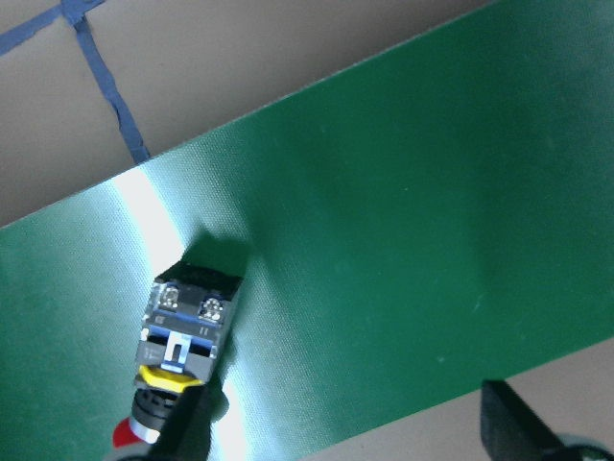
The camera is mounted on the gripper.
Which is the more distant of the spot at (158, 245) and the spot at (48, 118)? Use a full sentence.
Between the spot at (158, 245) and the spot at (48, 118), the one lying at greater depth is the spot at (48, 118).

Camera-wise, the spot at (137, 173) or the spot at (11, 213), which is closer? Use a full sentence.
Looking at the spot at (137, 173) and the spot at (11, 213), the camera sits closer to the spot at (137, 173).

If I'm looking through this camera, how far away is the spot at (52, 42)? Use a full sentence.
The camera sees the spot at (52, 42) at a depth of 245 millimetres.

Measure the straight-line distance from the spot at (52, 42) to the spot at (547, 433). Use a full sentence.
The 3D distance between the spot at (52, 42) and the spot at (547, 433) comes to 289 millimetres.

